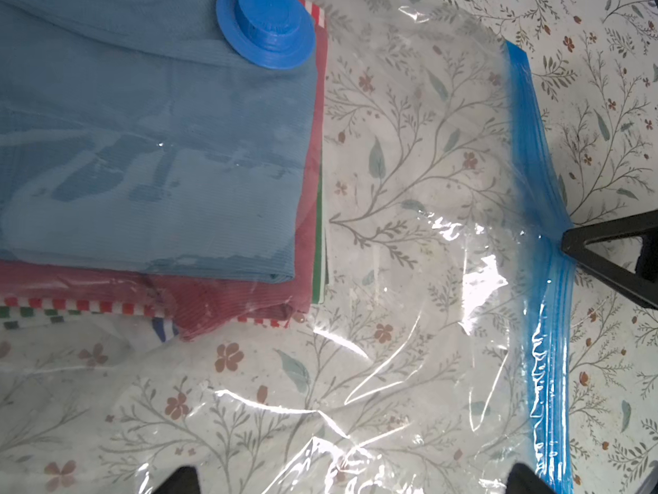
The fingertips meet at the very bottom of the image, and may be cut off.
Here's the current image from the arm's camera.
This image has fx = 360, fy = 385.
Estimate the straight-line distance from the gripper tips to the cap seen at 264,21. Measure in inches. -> It's 7.7 in.
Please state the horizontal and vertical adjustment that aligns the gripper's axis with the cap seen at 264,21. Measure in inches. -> Shift 1.7 in left and 4.6 in up.
